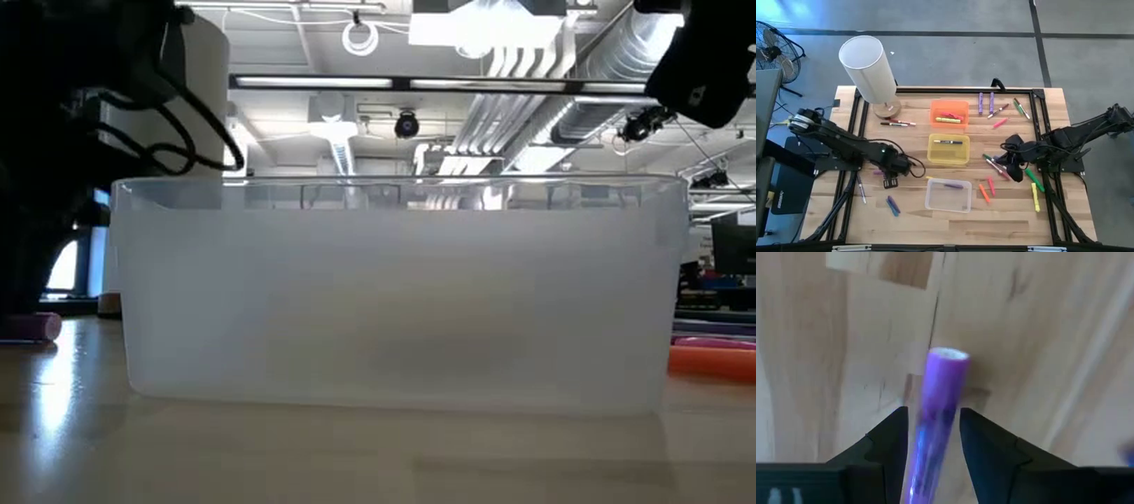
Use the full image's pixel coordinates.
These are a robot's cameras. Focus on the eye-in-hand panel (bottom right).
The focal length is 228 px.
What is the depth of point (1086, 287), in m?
0.096
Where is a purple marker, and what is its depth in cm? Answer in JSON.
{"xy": [941, 385], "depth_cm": 10.5}
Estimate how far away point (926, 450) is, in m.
0.121
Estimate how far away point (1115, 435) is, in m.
0.123
